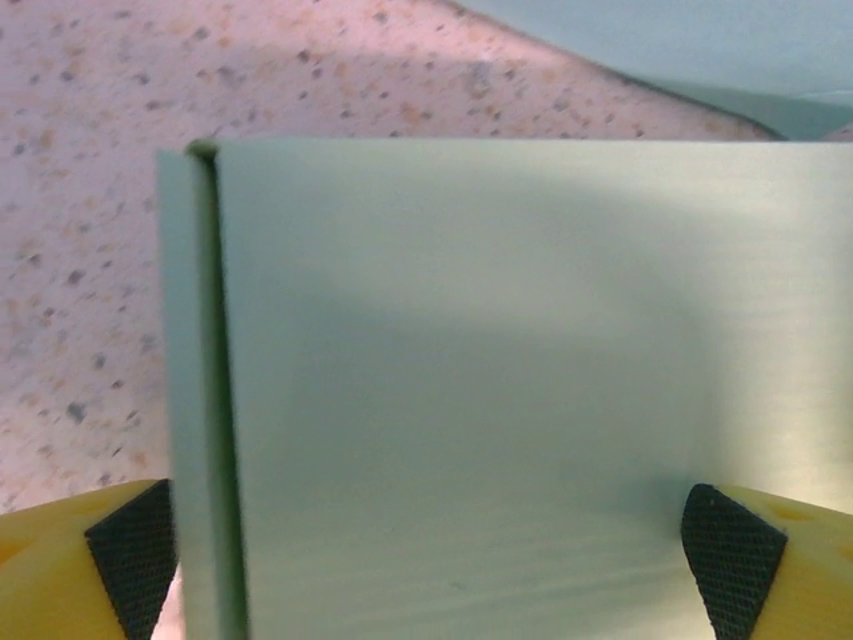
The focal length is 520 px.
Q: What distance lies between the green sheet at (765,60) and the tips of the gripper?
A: 134 mm
